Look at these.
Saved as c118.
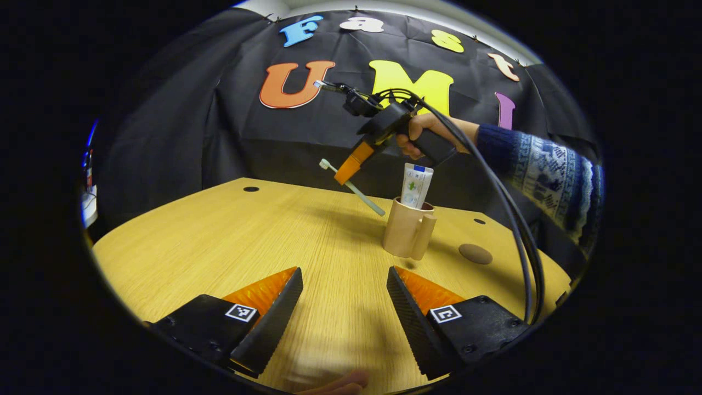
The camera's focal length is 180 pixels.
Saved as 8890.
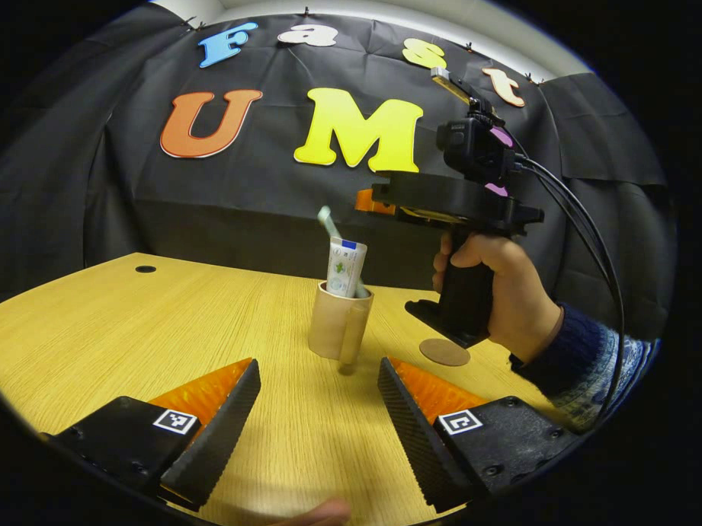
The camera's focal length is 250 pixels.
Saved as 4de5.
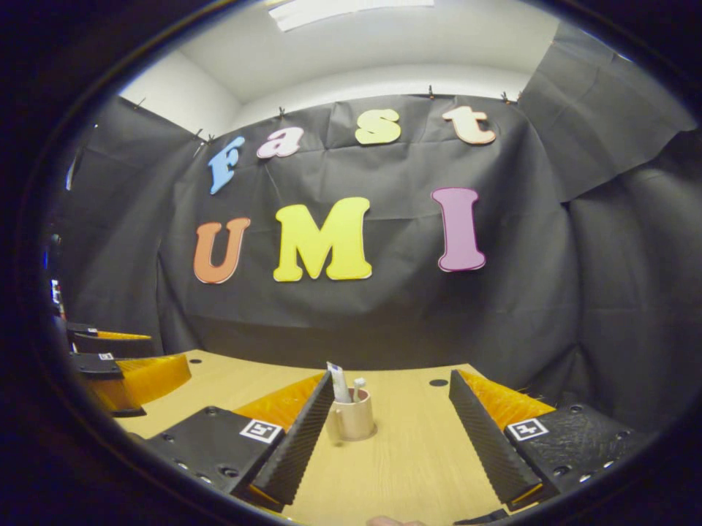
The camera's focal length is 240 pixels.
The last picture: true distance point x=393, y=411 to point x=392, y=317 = 0.339 metres.
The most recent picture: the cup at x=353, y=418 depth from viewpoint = 0.333 metres.
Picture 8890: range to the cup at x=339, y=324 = 0.273 metres.
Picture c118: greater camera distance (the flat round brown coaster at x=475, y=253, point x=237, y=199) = Point x=237, y=199.
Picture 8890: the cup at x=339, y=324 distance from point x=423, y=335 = 0.200 metres.
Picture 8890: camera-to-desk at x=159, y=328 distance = 0.230 metres.
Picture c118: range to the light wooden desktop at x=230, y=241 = 0.220 metres.
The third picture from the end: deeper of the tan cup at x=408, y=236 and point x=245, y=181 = Point x=245, y=181.
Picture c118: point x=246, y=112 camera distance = 0.511 metres.
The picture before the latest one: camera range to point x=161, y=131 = 0.439 metres.
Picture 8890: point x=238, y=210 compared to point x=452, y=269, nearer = Point x=452, y=269.
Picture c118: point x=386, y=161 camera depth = 0.566 metres.
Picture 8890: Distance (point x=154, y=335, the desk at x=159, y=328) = 0.019 metres.
